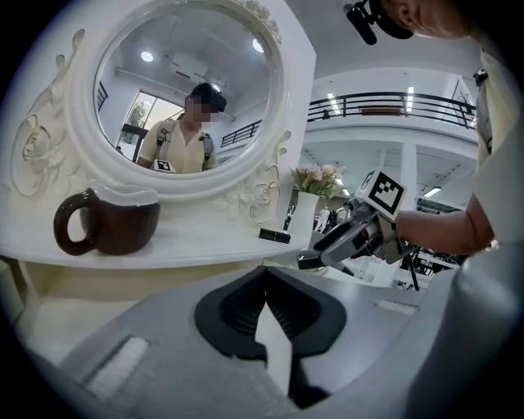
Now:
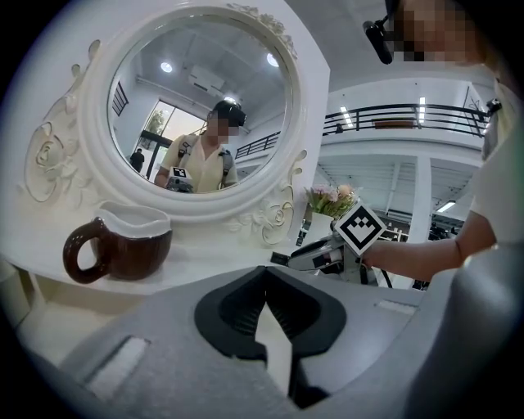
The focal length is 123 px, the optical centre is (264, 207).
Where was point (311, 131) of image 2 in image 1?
[295, 114]
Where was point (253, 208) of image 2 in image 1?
[239, 187]
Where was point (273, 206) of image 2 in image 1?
[258, 185]
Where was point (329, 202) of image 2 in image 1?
[314, 181]
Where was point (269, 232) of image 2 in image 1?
[257, 211]
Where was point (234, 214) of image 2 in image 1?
[221, 192]
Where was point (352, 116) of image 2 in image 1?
[339, 102]
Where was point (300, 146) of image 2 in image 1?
[284, 127]
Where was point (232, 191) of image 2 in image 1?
[218, 170]
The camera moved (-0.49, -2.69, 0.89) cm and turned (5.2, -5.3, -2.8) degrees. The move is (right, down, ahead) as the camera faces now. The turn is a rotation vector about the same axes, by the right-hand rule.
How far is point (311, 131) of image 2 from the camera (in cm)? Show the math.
In image 1: (295, 114)
Lens distortion: too large to triangulate
Depth ≈ 43.4 cm
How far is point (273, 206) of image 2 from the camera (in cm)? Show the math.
In image 1: (258, 185)
Lens distortion: small
Without the rotation = (258, 185) rotated by (-5.2, 5.3, 2.8) degrees = (270, 196)
Shift in y = 196 - 206 = -10 px
Pixels from centre = 196 - 207 = -11 px
Depth = (focal length × move down - pixels from centre × move ahead) / shift = (123 × (-2.69) - (-11) × 0.89) / (-10) = (-330.87 - (-9.79)) / (-10) = -321.08 / (-10) = 32.1 cm
